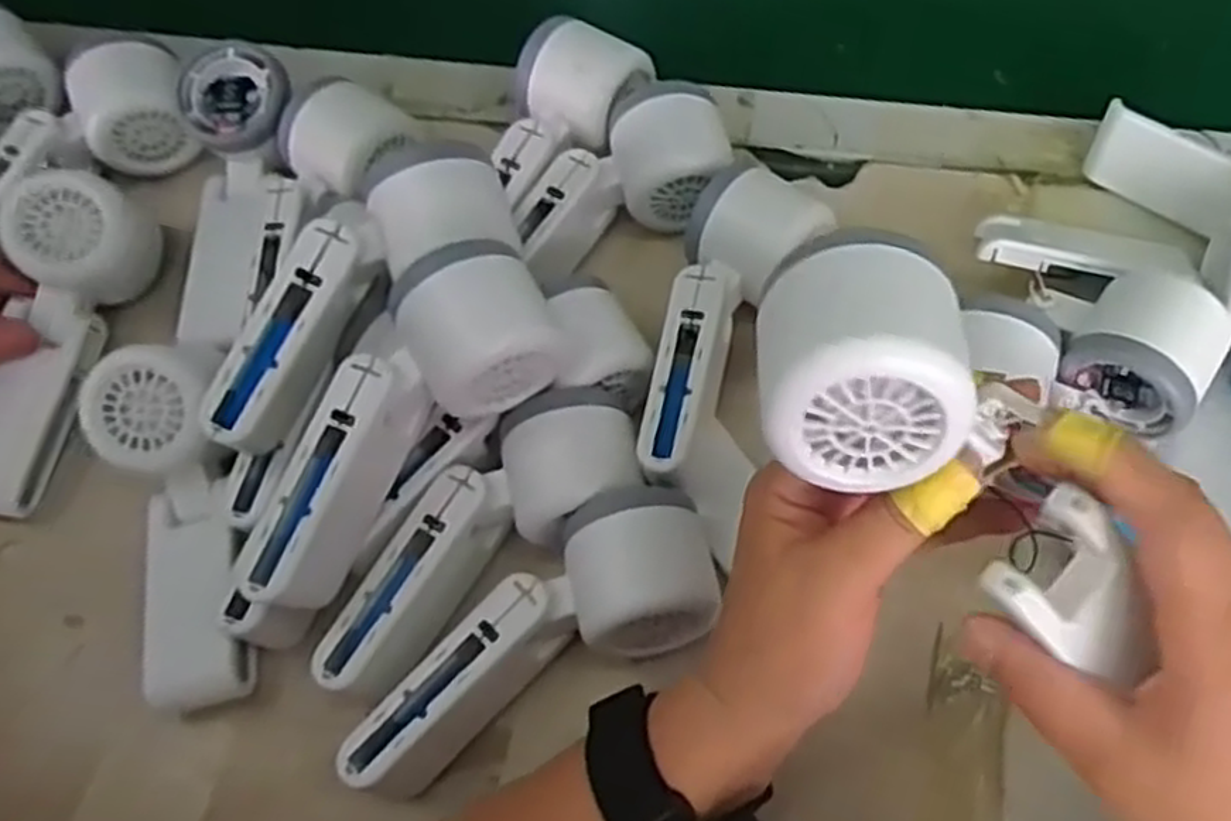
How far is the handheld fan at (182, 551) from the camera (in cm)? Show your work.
Edges: (145, 345), (187, 713)
Actual size: about 16.0 cm
Apparent size = sqrt((187 - 145)^2 + (713 - 345)^2) = 370 px
Focal length: about 980 px
Depth = focal length * actual size / apparent size = 980 * 16.0 / 370 = 42.4 cm
